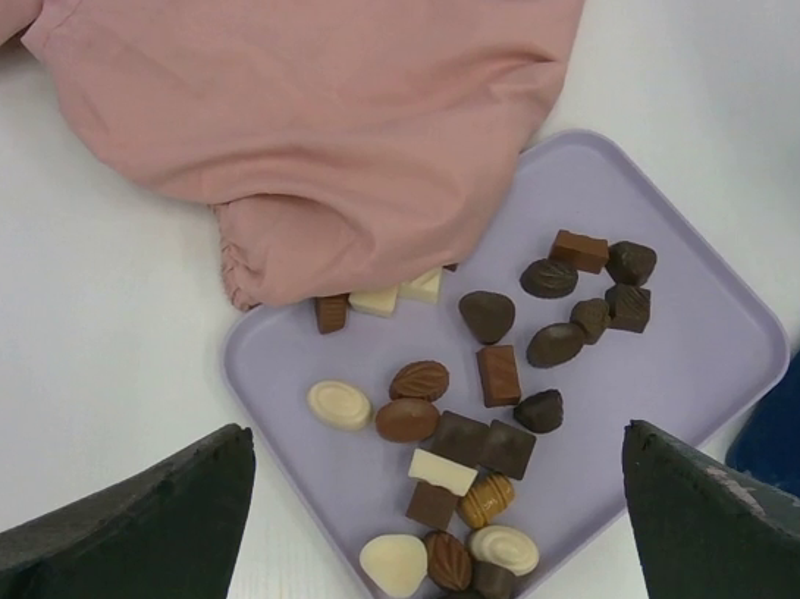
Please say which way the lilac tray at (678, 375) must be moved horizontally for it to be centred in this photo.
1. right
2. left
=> 2. left
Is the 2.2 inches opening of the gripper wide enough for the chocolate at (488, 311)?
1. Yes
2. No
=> 1. Yes
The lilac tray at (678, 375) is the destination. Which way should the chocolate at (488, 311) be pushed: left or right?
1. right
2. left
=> 1. right
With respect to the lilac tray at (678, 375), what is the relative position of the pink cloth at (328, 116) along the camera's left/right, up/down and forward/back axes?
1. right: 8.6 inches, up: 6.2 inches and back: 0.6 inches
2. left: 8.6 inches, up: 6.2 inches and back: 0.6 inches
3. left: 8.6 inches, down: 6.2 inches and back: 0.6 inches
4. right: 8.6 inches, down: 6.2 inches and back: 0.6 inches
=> 2. left: 8.6 inches, up: 6.2 inches and back: 0.6 inches
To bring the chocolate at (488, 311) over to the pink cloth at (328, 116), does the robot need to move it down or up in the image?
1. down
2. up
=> 2. up
